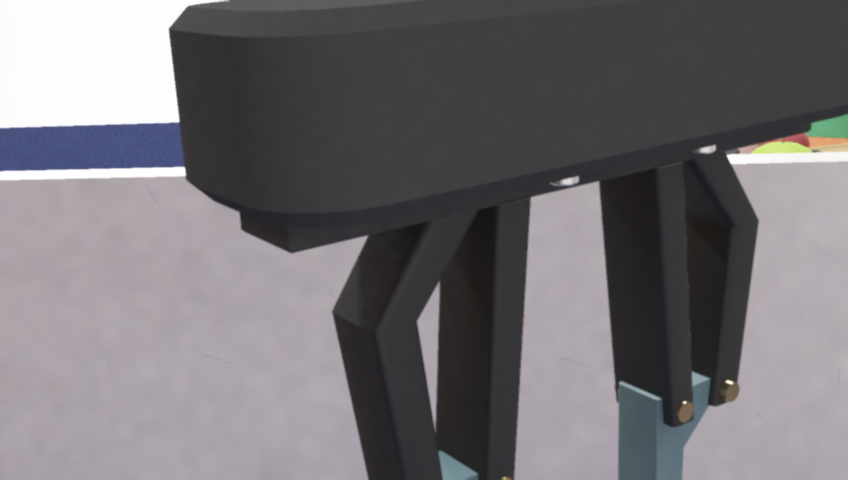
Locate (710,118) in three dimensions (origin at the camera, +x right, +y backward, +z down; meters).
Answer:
(0.050, -0.179, -0.021)

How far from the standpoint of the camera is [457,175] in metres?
0.150

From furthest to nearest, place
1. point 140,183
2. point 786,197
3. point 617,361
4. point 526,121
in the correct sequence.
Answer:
point 140,183, point 786,197, point 617,361, point 526,121

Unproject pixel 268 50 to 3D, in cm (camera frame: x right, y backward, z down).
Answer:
(-2.1, -13.6, -2.5)

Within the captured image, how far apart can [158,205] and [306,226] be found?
17.33 inches

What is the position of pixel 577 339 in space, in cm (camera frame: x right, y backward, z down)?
(8.2, -55.1, 5.3)

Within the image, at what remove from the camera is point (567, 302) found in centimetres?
54.5

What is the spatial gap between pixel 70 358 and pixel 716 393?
1.535 feet

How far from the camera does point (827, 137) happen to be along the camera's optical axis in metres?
1.148

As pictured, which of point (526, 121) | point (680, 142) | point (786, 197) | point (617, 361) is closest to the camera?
point (526, 121)

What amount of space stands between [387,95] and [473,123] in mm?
16

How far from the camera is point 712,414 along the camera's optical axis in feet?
1.809

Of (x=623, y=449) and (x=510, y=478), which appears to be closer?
(x=510, y=478)

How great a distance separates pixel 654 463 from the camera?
0.723ft

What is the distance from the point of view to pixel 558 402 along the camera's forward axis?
1.849 ft

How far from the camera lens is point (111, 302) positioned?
0.588 m

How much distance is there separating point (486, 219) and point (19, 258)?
18.77 inches

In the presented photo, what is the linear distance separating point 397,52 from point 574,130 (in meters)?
0.036

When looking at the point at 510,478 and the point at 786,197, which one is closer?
the point at 510,478

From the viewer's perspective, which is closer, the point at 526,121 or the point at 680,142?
the point at 526,121

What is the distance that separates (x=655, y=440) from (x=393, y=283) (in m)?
0.081

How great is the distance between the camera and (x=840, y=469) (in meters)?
0.549

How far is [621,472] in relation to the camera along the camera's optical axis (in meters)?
0.230
